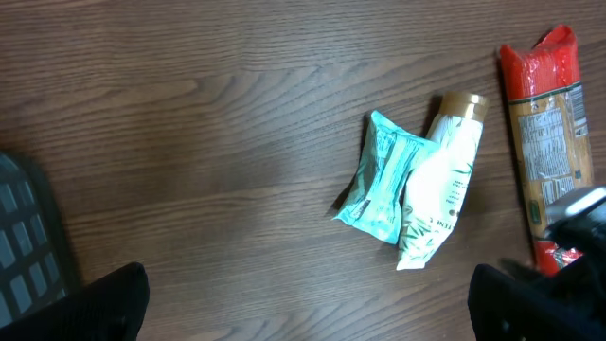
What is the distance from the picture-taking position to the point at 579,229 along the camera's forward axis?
0.247m

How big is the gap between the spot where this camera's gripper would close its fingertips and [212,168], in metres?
0.261

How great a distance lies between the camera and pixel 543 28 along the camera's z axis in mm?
371

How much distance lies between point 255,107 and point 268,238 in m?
0.148

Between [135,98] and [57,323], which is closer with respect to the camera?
[57,323]

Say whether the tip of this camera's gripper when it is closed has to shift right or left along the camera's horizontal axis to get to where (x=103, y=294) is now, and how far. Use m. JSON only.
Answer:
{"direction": "left", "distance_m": 0.049}

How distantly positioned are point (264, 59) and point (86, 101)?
0.605 ft

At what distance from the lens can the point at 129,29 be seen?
0.994ft

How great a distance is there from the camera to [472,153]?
1.082 feet

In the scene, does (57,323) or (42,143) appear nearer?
(57,323)

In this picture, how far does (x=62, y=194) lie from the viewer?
12.37 inches

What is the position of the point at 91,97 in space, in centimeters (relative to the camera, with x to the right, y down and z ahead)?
(-21.4, -7.5, 30.6)

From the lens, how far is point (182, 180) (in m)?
0.331

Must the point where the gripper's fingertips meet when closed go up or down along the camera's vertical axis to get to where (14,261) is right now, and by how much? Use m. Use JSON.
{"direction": "down", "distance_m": 0.035}

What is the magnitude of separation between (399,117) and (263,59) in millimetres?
167

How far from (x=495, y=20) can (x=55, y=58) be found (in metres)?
0.478

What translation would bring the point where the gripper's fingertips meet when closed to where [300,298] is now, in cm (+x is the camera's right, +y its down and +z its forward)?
(-0.3, 12.0, 27.7)

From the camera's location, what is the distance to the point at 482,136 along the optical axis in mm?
378

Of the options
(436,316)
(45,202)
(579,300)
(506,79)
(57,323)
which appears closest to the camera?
(57,323)

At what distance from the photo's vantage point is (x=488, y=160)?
38.5 centimetres

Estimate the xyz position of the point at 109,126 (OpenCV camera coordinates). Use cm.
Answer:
(-20.0, -4.7, 31.2)

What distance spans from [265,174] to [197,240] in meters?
0.106

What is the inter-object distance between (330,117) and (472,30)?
19.7 centimetres

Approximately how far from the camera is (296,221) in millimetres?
358

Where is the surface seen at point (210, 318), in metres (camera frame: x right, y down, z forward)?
(-0.110, 0.172, 0.359)

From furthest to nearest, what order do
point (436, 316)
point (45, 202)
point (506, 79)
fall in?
point (436, 316) > point (506, 79) > point (45, 202)

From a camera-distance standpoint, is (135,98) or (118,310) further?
(135,98)
